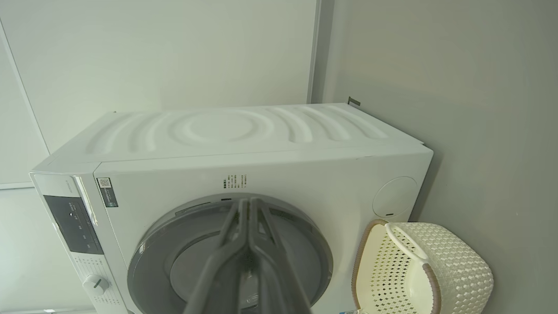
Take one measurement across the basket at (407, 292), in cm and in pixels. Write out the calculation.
Actual span ~ 29.4 cm
Endpoints: (352, 288), (487, 298)
Span in pixels = sqrt((487 - 352)**2 + (298 - 288)**2) = 135 px
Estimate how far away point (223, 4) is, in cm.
88.8
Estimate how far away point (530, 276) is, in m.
0.372
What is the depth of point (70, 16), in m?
0.853
